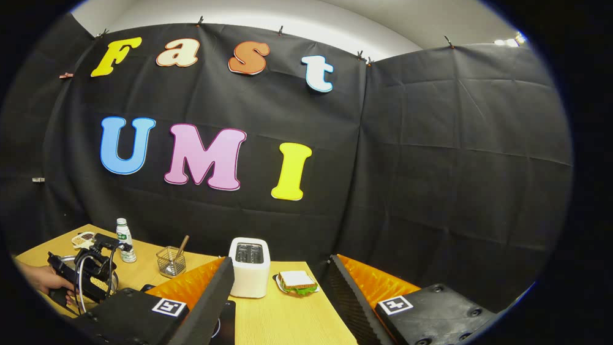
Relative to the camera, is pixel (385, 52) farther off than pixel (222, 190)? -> Yep.
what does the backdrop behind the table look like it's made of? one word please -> fabric
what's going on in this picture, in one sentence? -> a gripper's two jaws reach toward a wooden table with a white toaster, a sandwich, a bottle and a small basket-like holder on it, while a hand holds a black device at the left and colourful letters hang on a black curtain behind.
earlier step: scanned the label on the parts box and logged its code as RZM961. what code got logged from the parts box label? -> it was RZM961
